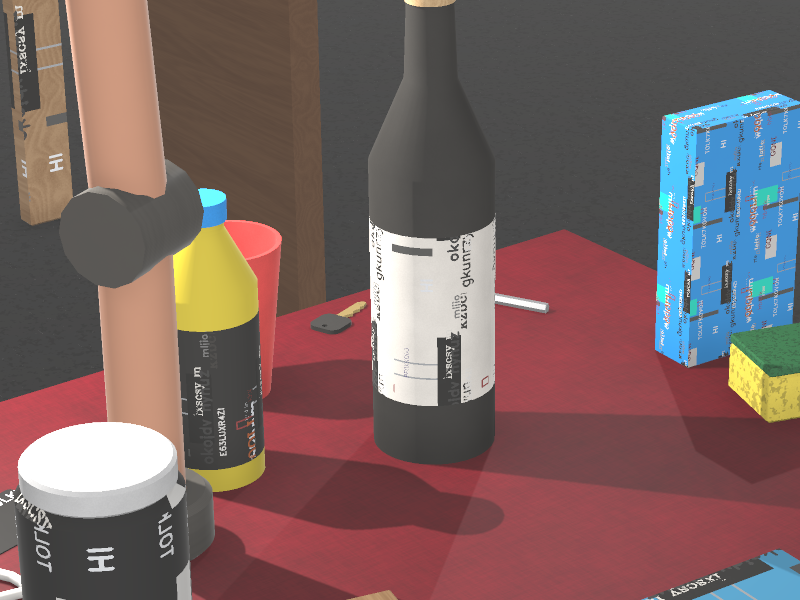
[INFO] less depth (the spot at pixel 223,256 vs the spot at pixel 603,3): the spot at pixel 223,256
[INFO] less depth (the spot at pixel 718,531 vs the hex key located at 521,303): the spot at pixel 718,531
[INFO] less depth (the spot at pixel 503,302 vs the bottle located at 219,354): the bottle located at 219,354
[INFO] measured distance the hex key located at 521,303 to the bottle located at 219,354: 0.34m
